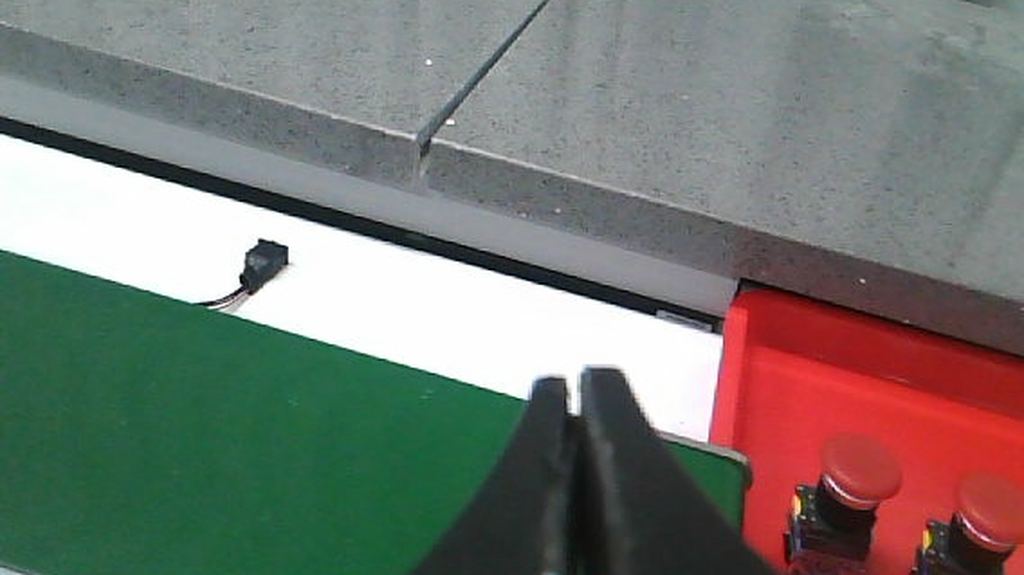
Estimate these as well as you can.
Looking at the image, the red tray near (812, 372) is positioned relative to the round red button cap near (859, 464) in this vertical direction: up.
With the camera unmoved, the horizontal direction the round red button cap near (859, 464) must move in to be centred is left.
